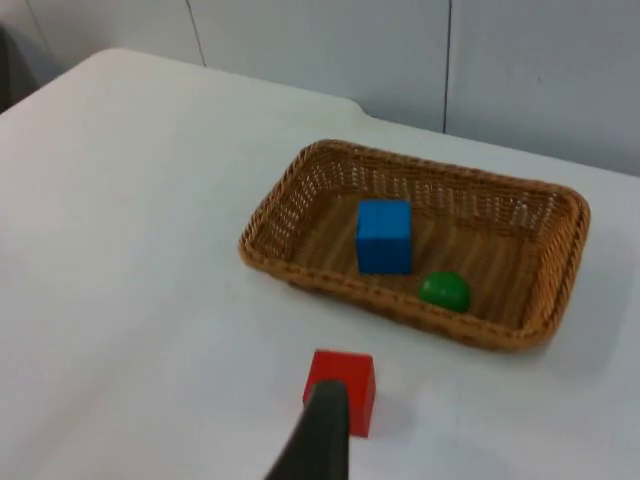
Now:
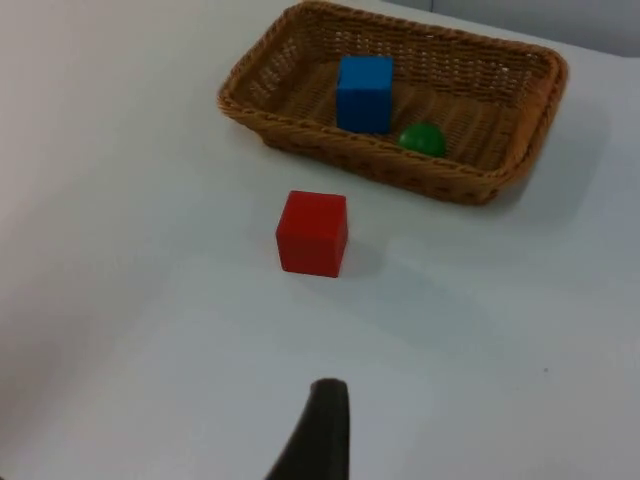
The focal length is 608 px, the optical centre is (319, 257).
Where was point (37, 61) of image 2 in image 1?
[61, 198]
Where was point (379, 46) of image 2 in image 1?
[395, 182]
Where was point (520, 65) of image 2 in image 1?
[539, 203]
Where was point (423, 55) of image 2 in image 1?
[439, 191]
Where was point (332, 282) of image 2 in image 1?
[362, 443]
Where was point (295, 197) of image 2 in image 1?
[321, 357]
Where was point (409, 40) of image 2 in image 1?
[425, 177]
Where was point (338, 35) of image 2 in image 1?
[354, 170]
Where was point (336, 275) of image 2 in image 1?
[366, 435]
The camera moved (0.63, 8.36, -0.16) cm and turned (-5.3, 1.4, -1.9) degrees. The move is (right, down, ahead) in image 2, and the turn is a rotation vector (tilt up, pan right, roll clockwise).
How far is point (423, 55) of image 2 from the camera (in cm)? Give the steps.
Match in image 1: (439, 191)
Lens distortion: small
Corrected for the turn = (439, 191) rotated by (5.3, -1.4, 1.9) degrees = (428, 138)
Parallax in y = 138 - 55 = 83 px
Pixels from centre = 138 - 257 = -119 px
Depth = (focal length * move down - pixels from centre * move ahead) / parallax = (608 * 8.36 - (-119) * (-0.16)) / 83 = (5082.88 - 19.04) / 83 = 5063.84 / 83 = 61.0 cm
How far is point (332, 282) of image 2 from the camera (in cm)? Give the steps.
Match in image 1: (362, 443)
Lens distortion: small
Corrected for the turn = (362, 443) rotated by (5.3, -1.4, 1.9) degrees = (341, 384)
Parallax in y = 384 - 282 = 102 px
Pixels from centre = 384 - 257 = 127 px
Depth = (focal length * move down - pixels from centre * move ahead) / parallax = (608 * 8.36 - 127 * (-0.16)) / 102 = (5082.88 - (-20.32)) / 102 = 5103.2 / 102 = 50.0 cm
